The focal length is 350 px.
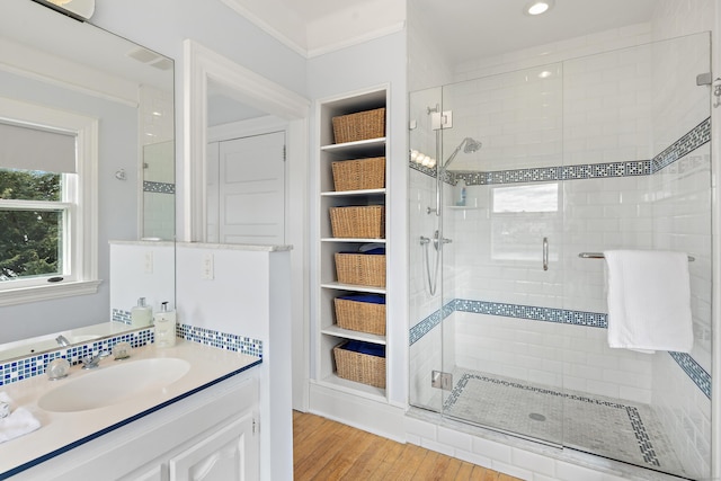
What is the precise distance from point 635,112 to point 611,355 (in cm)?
161

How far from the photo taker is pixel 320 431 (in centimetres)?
223

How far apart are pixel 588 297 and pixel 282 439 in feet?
7.08

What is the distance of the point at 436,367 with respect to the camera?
2.40 m

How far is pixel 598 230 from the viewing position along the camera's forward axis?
2303mm

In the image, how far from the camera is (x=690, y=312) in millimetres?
1672

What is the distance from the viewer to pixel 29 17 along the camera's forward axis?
3.97 feet

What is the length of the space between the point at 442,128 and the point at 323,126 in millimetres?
812

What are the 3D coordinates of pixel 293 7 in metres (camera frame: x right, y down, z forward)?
(-0.43, -1.51, 2.28)

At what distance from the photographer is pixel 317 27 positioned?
7.97 ft

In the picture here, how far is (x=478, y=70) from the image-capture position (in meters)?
3.04

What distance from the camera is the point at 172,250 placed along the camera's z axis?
1.61 meters

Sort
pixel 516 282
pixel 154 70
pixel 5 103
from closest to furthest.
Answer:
pixel 5 103, pixel 154 70, pixel 516 282

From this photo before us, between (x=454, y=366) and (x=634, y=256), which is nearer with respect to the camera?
(x=634, y=256)

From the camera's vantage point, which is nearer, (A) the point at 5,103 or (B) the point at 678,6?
(A) the point at 5,103

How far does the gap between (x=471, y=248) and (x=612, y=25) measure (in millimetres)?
1868

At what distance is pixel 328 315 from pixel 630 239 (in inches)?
80.1

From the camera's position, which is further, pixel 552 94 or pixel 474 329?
pixel 474 329

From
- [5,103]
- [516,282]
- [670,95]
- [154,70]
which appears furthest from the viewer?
[516,282]

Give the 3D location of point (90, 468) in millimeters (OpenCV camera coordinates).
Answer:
(-661, 557, 859)

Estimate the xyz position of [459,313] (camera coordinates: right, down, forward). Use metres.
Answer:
(0.76, 0.56, 2.69)

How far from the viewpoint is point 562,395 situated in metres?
2.31

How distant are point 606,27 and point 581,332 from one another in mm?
2193
